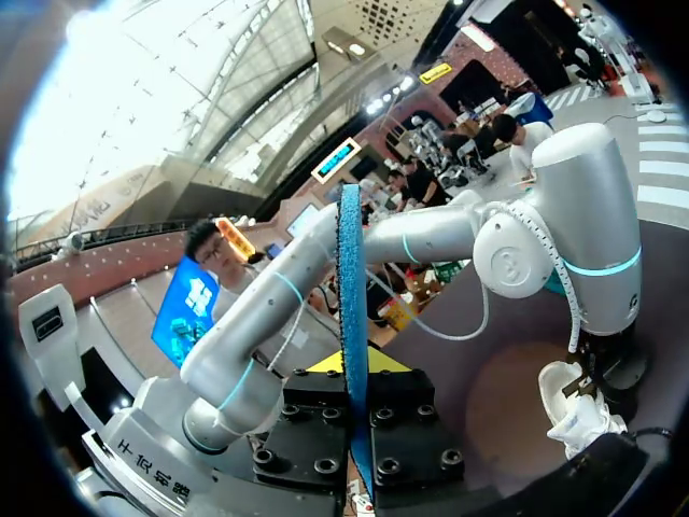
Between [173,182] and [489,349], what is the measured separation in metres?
5.926

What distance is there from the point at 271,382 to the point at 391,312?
1.759m

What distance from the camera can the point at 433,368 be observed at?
63.6 cm

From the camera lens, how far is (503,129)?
3.646 ft

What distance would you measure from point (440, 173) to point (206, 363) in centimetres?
537.2

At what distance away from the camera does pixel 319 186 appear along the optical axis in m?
6.943

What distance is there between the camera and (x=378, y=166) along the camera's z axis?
6.646 m

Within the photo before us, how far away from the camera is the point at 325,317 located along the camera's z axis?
3.601 ft

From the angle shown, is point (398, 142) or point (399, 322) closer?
point (399, 322)

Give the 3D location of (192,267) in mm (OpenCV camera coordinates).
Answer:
(-993, 15, 1078)

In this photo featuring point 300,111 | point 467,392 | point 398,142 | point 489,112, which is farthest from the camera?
point 398,142

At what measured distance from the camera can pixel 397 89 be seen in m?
5.160

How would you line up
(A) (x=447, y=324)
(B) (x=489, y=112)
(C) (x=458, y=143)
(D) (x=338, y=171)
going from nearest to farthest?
(A) (x=447, y=324) → (C) (x=458, y=143) → (B) (x=489, y=112) → (D) (x=338, y=171)

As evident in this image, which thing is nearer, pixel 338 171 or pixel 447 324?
pixel 447 324

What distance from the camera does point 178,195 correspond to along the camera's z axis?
3937 mm

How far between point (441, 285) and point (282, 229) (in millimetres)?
6325

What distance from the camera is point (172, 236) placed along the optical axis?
2962 millimetres

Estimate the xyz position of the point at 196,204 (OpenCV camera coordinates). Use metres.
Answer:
(-4.271, -1.594, 4.653)

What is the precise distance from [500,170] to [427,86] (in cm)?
362.7

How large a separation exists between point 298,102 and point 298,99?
107mm

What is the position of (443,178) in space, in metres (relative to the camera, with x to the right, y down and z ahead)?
(1.829, -1.912, 4.507)

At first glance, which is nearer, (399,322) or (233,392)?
(233,392)

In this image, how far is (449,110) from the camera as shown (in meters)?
4.785
